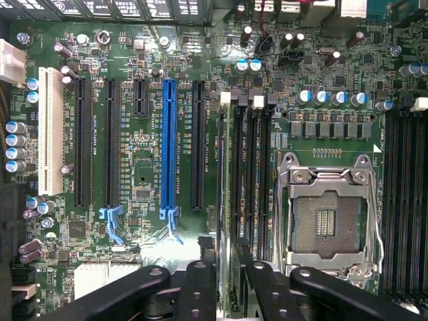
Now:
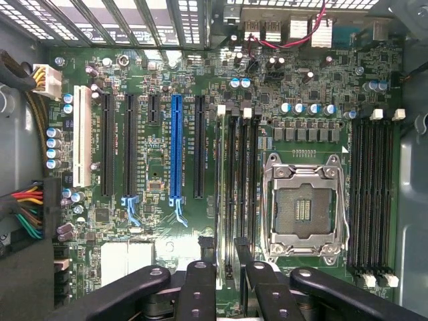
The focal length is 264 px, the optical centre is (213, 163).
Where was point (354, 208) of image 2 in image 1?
[389, 220]
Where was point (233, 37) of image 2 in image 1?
[239, 7]
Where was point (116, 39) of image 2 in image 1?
[94, 11]
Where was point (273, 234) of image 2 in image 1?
[289, 253]
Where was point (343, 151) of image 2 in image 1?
[375, 150]
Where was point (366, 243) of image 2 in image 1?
[404, 263]
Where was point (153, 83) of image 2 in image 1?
[140, 65]
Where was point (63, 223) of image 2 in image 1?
[28, 239]
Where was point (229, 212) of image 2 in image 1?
[234, 226]
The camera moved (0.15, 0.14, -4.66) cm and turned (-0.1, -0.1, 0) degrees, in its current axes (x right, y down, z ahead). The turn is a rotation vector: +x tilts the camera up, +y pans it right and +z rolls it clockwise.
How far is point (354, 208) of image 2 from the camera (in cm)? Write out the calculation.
Match in image 1: (389, 220)
Lens distortion: small
Corrected for the turn = (389, 220) rotated by (0.1, 0.1, 0) degrees = (390, 220)
Disparity in x = 390 − 354 = 36 px
Pixels from centre = 390 − 213 = 177 px
Depth = (focal length × move right − pixels from centre × move ahead) / disparity = (264 × 0.15 − 177 × (-4.66)) / 36 = (39.6 − (-824.82)) / 36 = 864.42 / 36 = 24.0 cm
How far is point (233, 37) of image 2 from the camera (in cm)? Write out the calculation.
Match in image 1: (239, 7)
Lens distortion: small
Corrected for the turn = (239, 7) rotated by (0.1, 0.1, 0) degrees = (239, 6)
Disparity in y = 6 − 37 = -31 px
Pixels from centre = 6 − 163 = -157 px
Depth = (focal length × move down − pixels from centre × move ahead) / disparity = (264 × 0.14 − (-157) × (-4.66)) / (-31) = (36.96 − 731.62) / (-31) = -694.66 / (-31) = 22.4 cm
